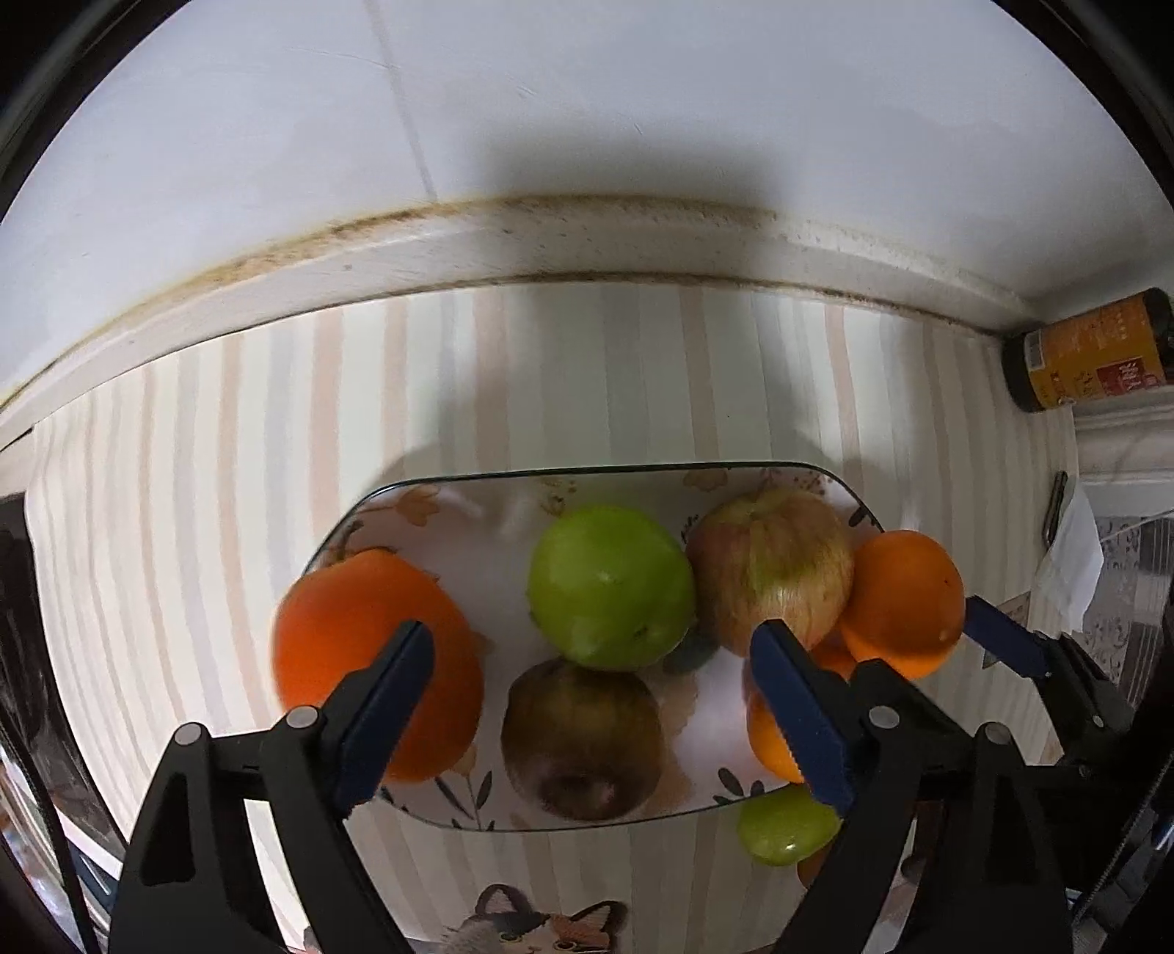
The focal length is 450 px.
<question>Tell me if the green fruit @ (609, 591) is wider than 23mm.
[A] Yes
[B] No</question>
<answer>A</answer>
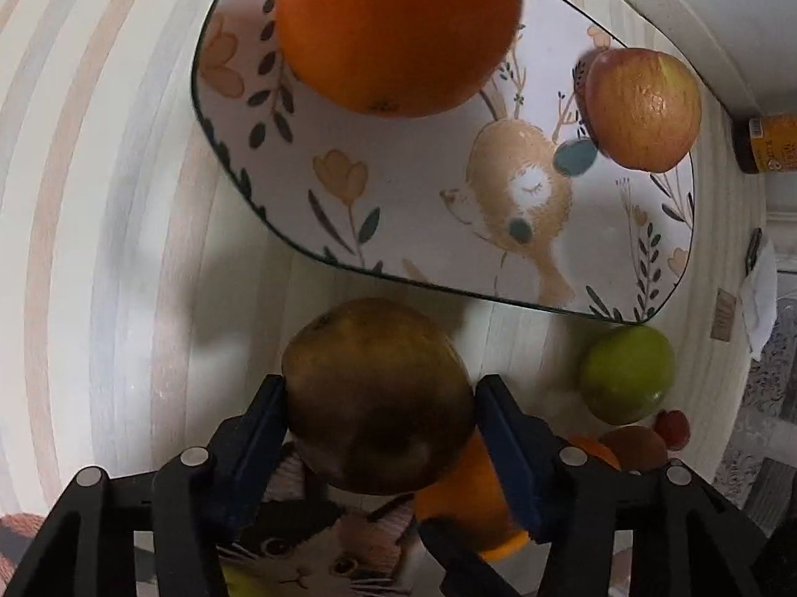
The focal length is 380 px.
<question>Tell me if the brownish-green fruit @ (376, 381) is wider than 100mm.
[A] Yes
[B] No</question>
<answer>B</answer>
